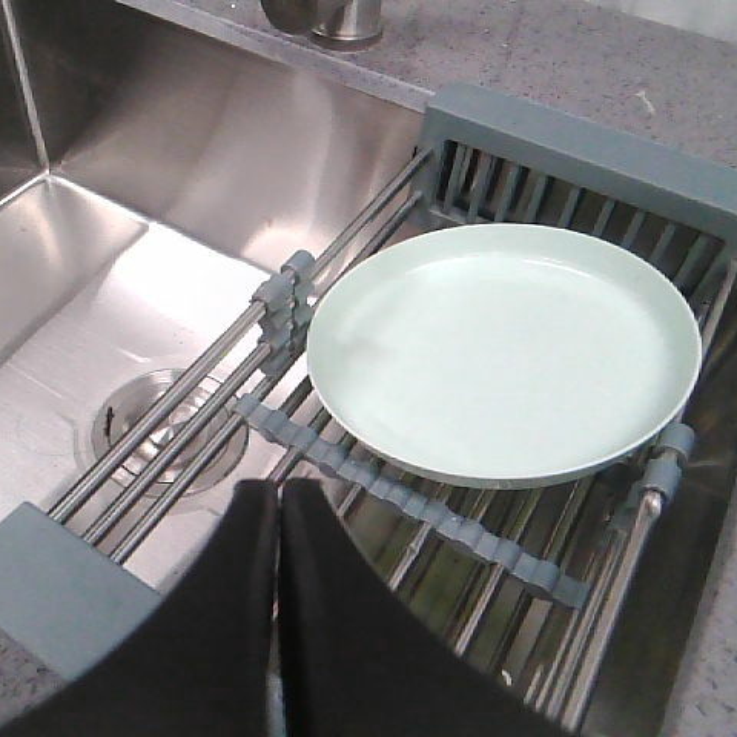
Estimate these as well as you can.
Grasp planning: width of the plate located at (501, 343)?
18.1 cm.
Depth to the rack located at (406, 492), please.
36.3 cm.
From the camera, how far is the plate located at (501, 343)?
40.0 cm.
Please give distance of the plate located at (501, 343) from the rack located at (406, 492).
9.8 cm.
